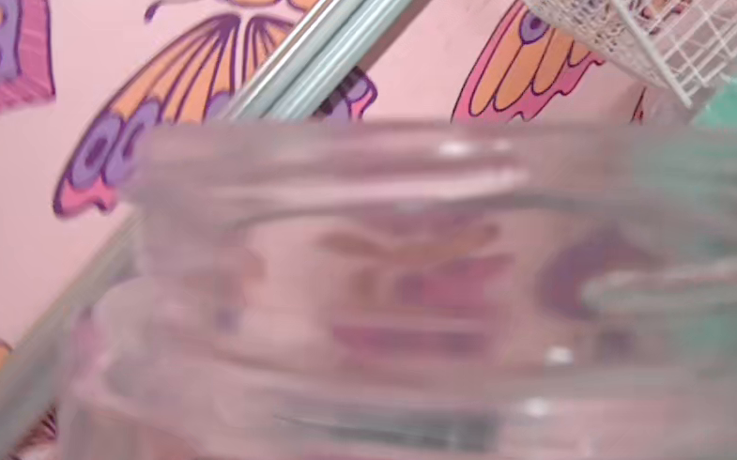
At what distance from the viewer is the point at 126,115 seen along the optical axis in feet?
1.216

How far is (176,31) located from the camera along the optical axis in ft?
1.165

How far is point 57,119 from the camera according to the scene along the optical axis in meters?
0.369

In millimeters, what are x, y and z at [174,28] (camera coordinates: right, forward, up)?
(-100, 354, 102)

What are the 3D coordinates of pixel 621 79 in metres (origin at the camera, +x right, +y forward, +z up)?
(0.175, 0.407, 0.098)

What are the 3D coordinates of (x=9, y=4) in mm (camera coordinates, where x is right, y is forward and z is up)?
(-173, 343, 107)

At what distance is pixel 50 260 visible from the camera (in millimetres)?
402

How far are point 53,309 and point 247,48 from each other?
18.1cm

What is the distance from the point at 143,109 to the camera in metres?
0.370

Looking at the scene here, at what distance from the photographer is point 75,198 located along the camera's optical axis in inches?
15.26

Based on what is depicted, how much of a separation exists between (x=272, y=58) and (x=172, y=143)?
0.067 meters

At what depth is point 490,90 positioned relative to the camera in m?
0.398

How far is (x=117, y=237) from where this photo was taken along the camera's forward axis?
397 mm

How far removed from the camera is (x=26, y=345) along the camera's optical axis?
1.325 ft
